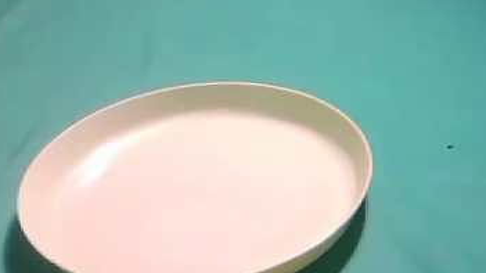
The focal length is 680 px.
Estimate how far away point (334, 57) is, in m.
0.52
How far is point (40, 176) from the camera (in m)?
0.37
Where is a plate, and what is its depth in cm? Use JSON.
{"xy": [195, 190], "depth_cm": 38.5}
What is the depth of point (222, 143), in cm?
42.2
